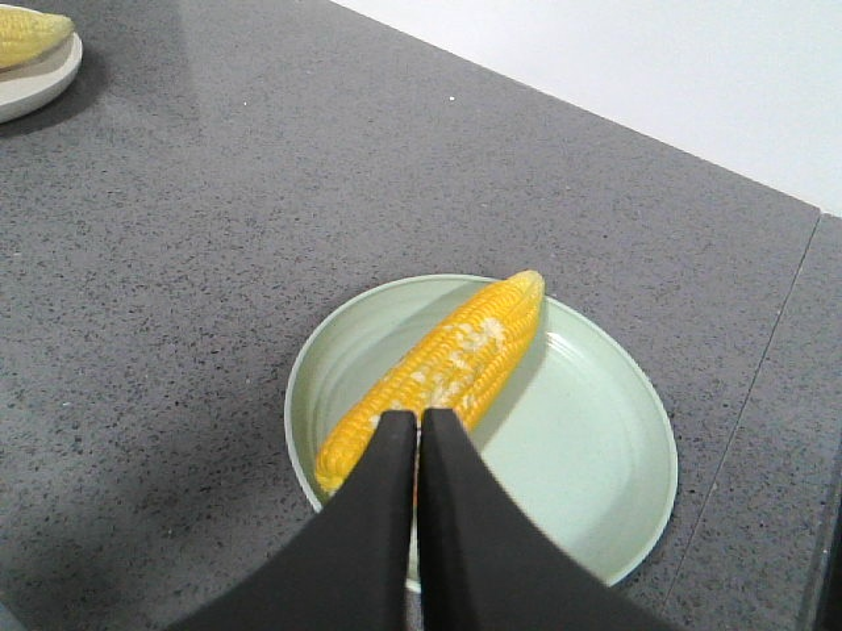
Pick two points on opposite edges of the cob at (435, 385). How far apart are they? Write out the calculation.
Real size ≈ 4.8 cm
Edges: (405, 355), (474, 426)
Apparent size = sqrt((474 - 405)^2 + (426 - 355)^2) = 99 px
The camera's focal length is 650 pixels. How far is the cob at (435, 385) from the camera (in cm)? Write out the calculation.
Depth = focal length * real size / apparent size = 650 * 4.8 / 99 = 31.5 cm
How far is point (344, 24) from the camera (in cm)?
70.9
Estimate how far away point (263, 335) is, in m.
0.381
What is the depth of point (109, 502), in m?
0.298
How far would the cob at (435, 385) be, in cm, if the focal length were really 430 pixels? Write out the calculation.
Depth = focal length * real size / apparent size = 430 * 4.8 / 99 = 20.8 cm
